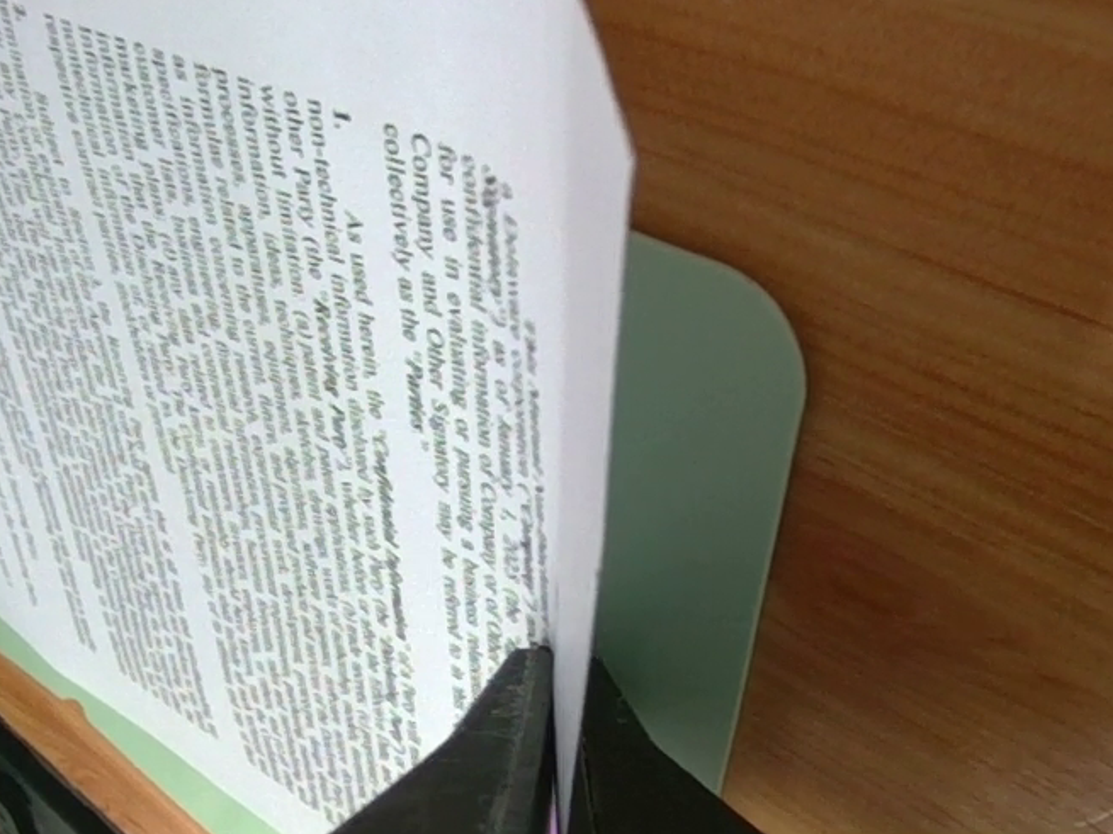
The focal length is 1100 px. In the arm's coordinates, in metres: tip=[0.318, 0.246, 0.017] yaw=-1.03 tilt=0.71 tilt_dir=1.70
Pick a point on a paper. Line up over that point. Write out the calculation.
Paper: pixel (177, 323)
Spot straight below the gripper: (577, 655)
Gap right in the image ≈ -0.083 m
Gap up in the image ≈ 0.027 m
Image right, in the arm's axes = (cos(yaw), sin(yaw)) = (cos(-1.03), sin(-1.03)) = (0.515, -0.857)
Image up, in the arm's axes = (-sin(yaw), cos(yaw)) = (0.857, 0.515)
Move = gap right × image right + gap up × image up = -0.083 × (0.515, -0.857) + 0.027 × (0.857, 0.515) = (-0.020, 0.085) m
Target = tip + move = (0.318, 0.246) + (-0.020, 0.085) = (0.298, 0.331) m
Distance to move = √((-0.020)² + 0.085²) = 0.087 m
Lined up before the move (within 0.02 m)? 0.087 ≥ 0.02, so no
